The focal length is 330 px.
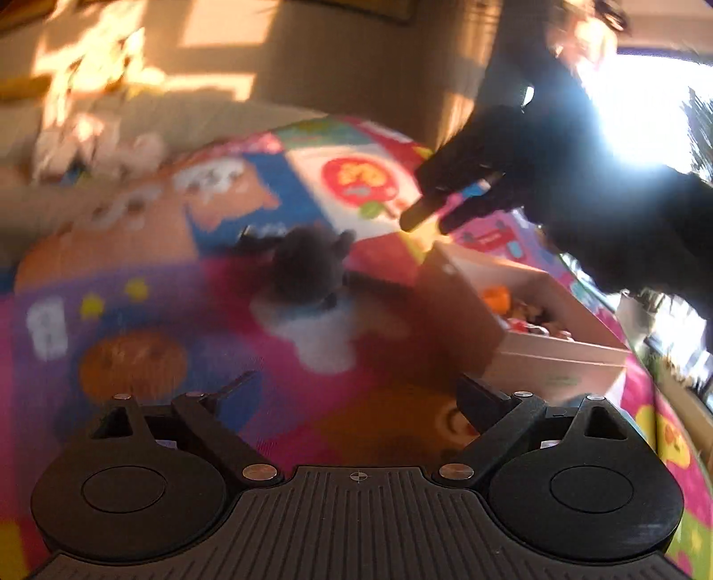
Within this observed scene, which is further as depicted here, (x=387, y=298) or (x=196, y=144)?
(x=196, y=144)

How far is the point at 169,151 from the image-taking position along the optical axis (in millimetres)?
943

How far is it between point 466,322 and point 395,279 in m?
0.16

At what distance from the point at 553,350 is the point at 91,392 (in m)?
0.34

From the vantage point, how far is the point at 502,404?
0.328ft

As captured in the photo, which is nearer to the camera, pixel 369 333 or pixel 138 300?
pixel 138 300

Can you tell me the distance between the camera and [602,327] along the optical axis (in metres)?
0.31

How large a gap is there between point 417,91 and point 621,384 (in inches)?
47.97

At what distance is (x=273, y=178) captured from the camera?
434 millimetres

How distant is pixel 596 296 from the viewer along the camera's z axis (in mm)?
605

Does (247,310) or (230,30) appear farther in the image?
(230,30)

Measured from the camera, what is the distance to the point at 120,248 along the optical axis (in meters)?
0.25

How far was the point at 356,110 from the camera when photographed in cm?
124.6

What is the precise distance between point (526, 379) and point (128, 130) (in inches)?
52.01

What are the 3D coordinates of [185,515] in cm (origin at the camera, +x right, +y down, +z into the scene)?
(-3.2, 4.1, 4.5)

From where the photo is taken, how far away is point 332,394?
8.92 inches

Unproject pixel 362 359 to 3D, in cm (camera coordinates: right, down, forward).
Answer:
(0.4, 5.3, 27.0)
